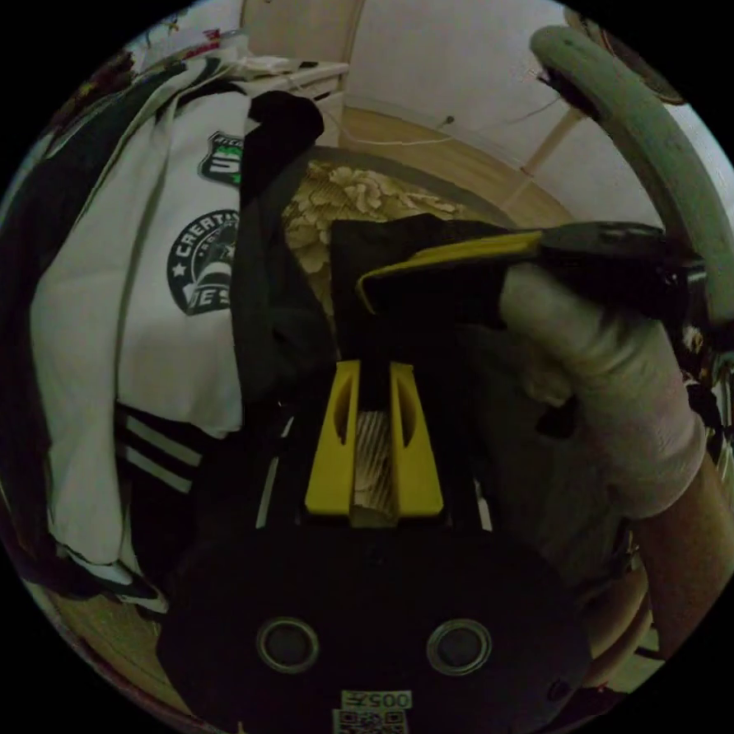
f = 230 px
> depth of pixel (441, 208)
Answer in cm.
36.5 cm.
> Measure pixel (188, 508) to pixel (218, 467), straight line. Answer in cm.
5.7 cm.
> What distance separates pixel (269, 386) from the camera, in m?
0.220 m.
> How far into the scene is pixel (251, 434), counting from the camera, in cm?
19.7 cm.
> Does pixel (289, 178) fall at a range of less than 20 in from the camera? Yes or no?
Yes.
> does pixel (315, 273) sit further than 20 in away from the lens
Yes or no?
No.
